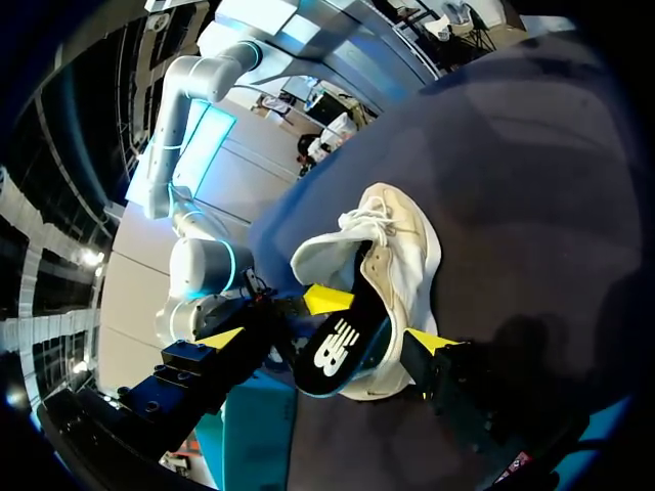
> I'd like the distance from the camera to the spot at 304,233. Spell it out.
Fifty-six centimetres
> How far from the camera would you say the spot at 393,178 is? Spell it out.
Thirty-six centimetres
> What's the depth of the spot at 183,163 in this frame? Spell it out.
One hundred forty-four centimetres
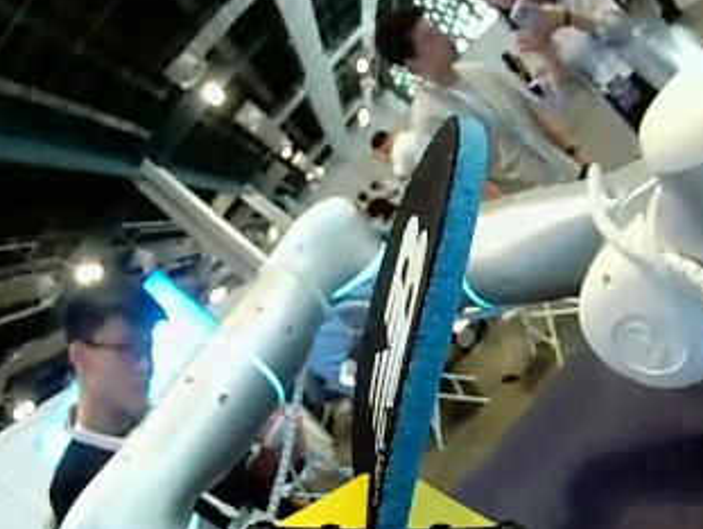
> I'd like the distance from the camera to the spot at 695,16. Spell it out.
Three hundred eighty-nine centimetres
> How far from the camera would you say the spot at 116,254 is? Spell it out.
Six hundred fifty-two centimetres
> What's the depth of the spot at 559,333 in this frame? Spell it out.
Two hundred fifty-four centimetres
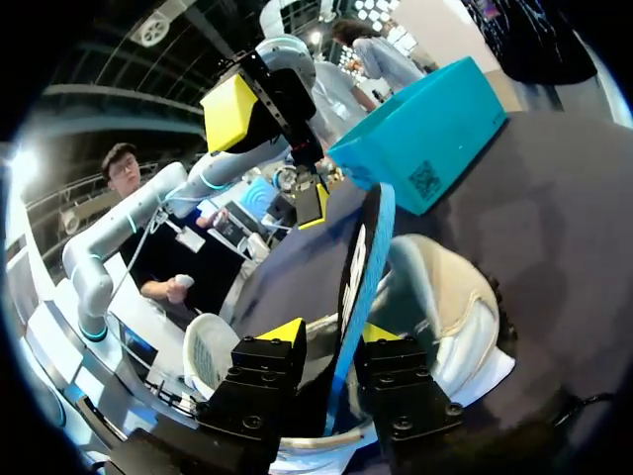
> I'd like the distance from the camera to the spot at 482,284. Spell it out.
Eight centimetres
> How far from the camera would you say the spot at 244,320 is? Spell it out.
Fifty-seven centimetres
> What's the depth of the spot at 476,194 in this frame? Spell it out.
Twenty-two centimetres
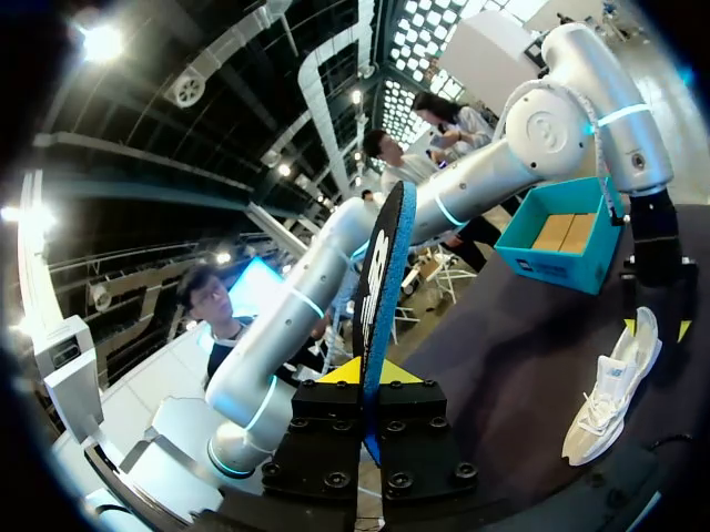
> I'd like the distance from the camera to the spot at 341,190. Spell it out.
Seven hundred twelve centimetres
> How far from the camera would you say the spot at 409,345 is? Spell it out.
Two hundred sixty-two centimetres
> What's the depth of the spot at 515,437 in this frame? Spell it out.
Thirty-four centimetres
